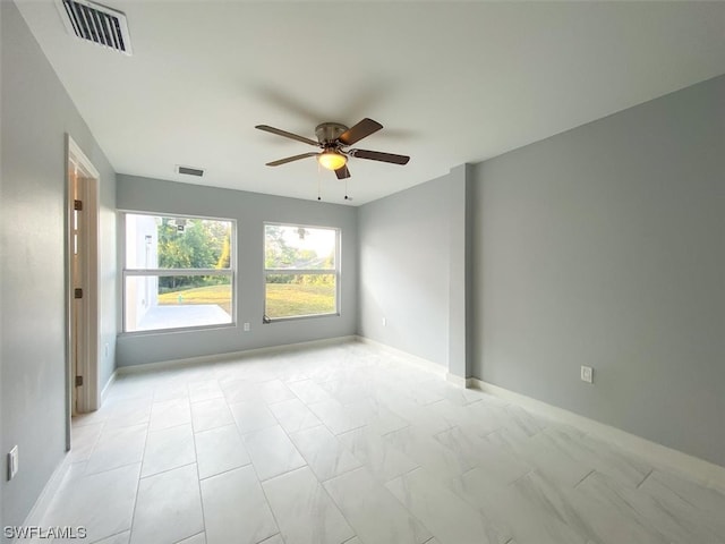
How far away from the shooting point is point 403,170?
3516mm

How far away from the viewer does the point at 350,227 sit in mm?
5363

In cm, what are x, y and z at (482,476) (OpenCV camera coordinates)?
(76, 130, 186)

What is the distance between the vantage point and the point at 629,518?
1538 mm

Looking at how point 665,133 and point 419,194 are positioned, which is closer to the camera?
point 665,133

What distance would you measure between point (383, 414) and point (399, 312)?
1935mm

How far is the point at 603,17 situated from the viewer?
1.40m

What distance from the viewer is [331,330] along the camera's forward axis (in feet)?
17.0

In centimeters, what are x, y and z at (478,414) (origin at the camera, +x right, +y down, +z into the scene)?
(107, 131, 269)

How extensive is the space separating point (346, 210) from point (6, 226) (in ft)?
14.2

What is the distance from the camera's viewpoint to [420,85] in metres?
1.90

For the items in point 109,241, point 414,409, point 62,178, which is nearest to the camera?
point 62,178

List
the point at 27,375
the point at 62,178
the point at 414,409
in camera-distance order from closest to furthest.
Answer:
the point at 27,375 → the point at 62,178 → the point at 414,409

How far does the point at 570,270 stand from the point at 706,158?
1.04m

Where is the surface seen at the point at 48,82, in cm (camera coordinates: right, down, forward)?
(-183, -110, 170)

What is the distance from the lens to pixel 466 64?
1707 millimetres

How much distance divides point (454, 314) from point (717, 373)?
197 centimetres

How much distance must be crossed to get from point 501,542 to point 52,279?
9.30 ft

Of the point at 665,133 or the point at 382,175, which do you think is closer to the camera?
the point at 665,133

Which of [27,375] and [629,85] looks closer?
[27,375]

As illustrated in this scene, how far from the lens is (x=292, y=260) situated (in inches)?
194

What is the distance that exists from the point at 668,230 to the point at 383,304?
3.38 metres

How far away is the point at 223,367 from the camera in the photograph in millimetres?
3867
